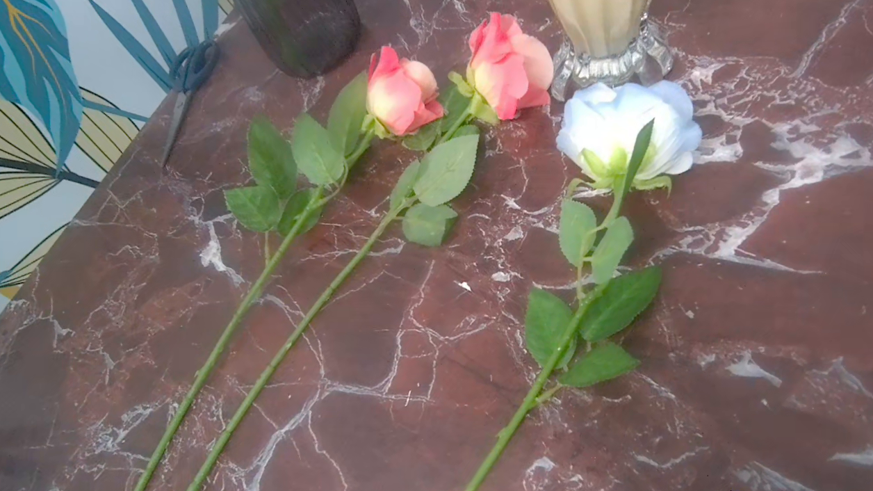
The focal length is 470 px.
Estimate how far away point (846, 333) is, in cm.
25.0
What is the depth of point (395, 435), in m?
0.30
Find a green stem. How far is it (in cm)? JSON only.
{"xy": [319, 202], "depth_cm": 38.2}
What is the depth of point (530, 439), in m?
0.28
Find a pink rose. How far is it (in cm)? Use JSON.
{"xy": [509, 71], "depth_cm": 34.5}
